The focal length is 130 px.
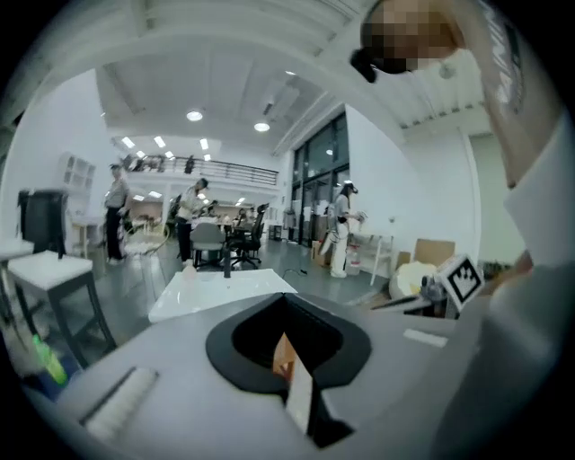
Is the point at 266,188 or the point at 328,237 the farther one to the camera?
the point at 266,188

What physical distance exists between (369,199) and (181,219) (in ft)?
11.57

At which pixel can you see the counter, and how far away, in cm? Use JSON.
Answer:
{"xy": [221, 292], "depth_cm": 55.1}

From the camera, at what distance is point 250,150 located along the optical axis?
6.16 meters

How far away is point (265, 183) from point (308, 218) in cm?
298.4

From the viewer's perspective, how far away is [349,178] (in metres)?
3.42

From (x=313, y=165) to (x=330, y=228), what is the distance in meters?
3.72

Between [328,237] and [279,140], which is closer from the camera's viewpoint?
[328,237]

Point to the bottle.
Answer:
[186, 267]

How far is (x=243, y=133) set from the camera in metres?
5.41

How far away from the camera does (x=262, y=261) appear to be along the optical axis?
108.74 inches

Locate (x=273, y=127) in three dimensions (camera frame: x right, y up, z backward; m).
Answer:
(-0.512, 4.541, -5.269)

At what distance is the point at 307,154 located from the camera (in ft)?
17.19

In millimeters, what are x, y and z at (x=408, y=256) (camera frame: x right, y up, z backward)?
(2026, -474, -1747)

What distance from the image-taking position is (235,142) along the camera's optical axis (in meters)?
5.74

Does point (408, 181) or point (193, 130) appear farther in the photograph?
point (193, 130)

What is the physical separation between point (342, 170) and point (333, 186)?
549 mm

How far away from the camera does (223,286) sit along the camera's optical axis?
0.61 meters

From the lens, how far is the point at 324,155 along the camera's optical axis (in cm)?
433.8
